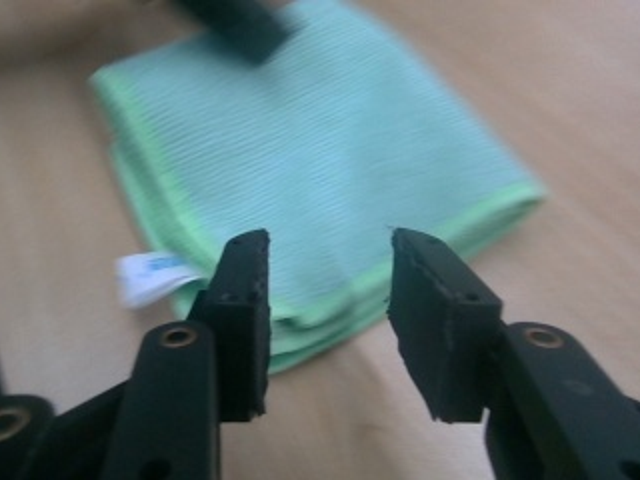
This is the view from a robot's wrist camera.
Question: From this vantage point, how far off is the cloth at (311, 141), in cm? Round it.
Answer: approx. 17 centimetres

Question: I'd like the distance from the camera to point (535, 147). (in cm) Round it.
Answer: approx. 18 centimetres

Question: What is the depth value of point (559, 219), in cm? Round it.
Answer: approx. 16 centimetres

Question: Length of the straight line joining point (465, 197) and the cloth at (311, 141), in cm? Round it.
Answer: approx. 6 centimetres

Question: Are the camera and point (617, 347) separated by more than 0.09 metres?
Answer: yes

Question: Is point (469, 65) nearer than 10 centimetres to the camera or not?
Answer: no

